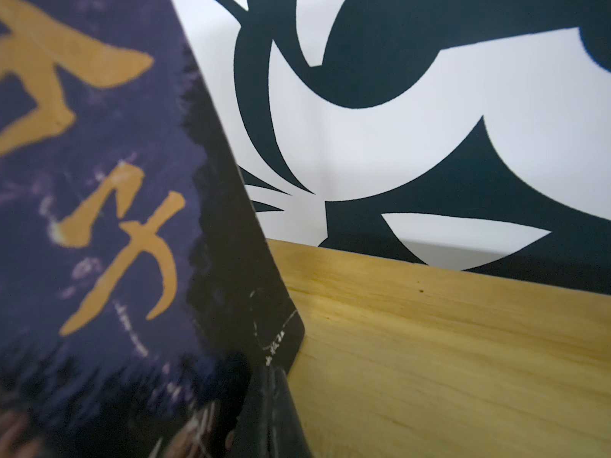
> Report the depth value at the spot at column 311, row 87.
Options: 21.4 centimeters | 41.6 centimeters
21.4 centimeters
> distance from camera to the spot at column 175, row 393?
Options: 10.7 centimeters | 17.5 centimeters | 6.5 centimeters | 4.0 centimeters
6.5 centimeters
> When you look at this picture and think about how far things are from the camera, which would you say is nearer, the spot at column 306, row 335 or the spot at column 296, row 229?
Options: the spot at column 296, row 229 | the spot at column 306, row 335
the spot at column 306, row 335
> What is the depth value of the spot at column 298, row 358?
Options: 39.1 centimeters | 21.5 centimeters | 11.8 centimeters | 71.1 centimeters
11.8 centimeters
